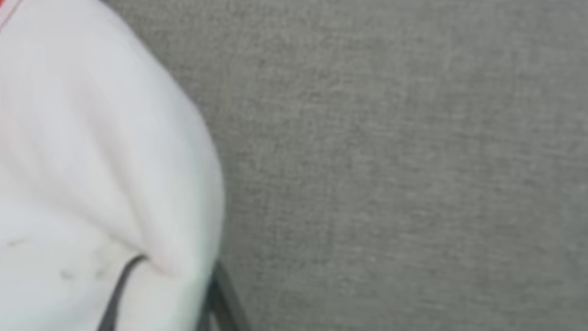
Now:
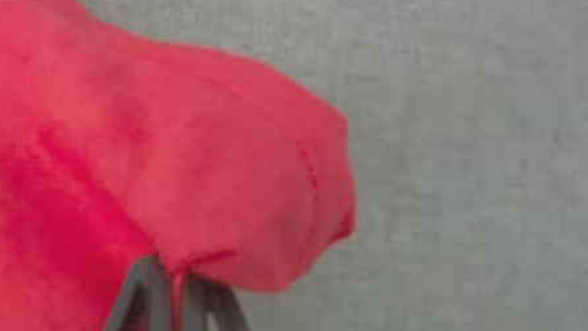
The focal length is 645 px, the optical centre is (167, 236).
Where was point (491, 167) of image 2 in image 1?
out of view
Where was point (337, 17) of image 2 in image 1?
out of view
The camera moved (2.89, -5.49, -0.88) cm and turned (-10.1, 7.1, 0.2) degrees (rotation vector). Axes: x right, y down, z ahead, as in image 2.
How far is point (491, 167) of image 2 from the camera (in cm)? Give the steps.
Same point in image 1: out of view, so can't triangulate
Estimated depth ~ 18.2 cm
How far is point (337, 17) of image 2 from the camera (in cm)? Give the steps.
Same point in image 1: out of view, so can't triangulate
Estimated depth ~ 18.9 cm
